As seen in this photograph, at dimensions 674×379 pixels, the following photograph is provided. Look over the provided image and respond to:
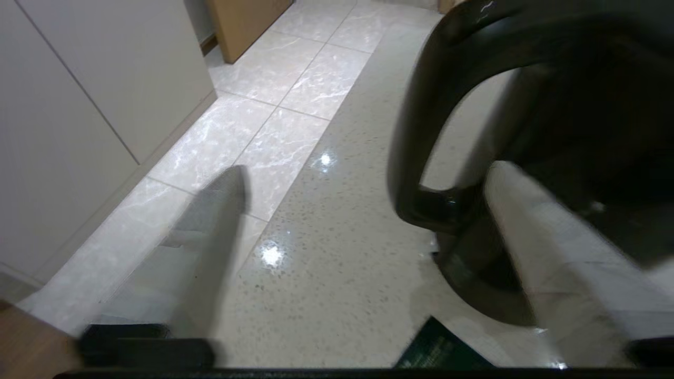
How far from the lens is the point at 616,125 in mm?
134

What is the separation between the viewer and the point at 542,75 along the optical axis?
0.457ft

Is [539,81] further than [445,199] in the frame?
No

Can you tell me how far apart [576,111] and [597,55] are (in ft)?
0.079

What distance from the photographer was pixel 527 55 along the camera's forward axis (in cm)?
12.7

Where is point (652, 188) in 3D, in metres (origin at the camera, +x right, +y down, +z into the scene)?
(0.138, -0.002, 0.146)

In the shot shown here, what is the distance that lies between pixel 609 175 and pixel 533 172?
0.100ft

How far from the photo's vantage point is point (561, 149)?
154 millimetres

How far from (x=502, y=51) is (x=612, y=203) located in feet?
0.315

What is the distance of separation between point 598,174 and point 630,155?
15mm

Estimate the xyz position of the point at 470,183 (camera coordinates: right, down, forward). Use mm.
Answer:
(83, -6, 211)

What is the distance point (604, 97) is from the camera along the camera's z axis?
5.14 inches

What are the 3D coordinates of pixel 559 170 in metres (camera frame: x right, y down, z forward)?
(0.106, -0.011, 0.161)

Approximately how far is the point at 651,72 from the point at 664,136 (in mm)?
28

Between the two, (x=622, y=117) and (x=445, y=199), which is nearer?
(x=622, y=117)

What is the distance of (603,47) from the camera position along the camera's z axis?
12.1cm

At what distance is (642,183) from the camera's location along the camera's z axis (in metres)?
0.146

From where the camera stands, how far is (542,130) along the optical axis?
0.154m

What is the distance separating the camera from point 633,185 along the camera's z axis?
0.486ft

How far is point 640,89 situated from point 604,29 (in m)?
0.026

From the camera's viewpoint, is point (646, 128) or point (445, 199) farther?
point (445, 199)
